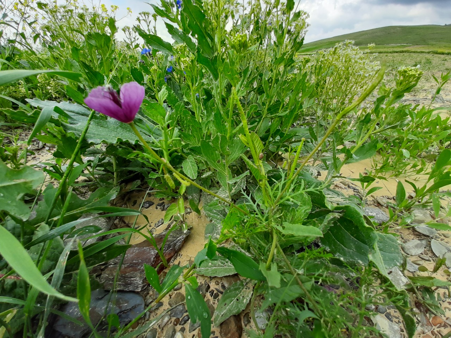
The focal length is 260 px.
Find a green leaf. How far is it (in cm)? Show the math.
Pixel: (300, 230)
Edges: (276, 227), (322, 233)
Span in pixels = sqrt((322 - 276)^2 + (233 - 227)^2) = 46 px
Actual span: about 3.9 cm
Distance = focal length * actual span / span in pixels = 260 * 3.9 / 46 = 22.0 cm
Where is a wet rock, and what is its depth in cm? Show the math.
Pixel: (138, 259)
Edges: (104, 286), (188, 231)
Span in pixels = sqrt((188 - 104)^2 + (286 - 231)^2) = 100 px
Actual span: about 13.4 cm
Distance = focal length * actual span / span in pixels = 260 * 13.4 / 100 = 34.8 cm
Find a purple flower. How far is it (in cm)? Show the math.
Pixel: (117, 101)
Edges: (84, 102), (142, 100)
Span in pixels = sqrt((142 - 84)^2 + (102 - 100)^2) = 58 px
Actual span: about 4.2 cm
Distance = focal length * actual span / span in pixels = 260 * 4.2 / 58 = 18.8 cm
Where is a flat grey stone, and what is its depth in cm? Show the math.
Pixel: (375, 214)
Edges: (363, 208), (387, 220)
Span in pixels = sqrt((387 - 363)^2 + (220 - 208)^2) = 27 px
Actual span: about 4.3 cm
Distance = focal length * actual span / span in pixels = 260 * 4.3 / 27 = 41.4 cm
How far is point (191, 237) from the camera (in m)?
0.398
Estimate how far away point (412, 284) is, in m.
0.300
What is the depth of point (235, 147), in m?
0.343
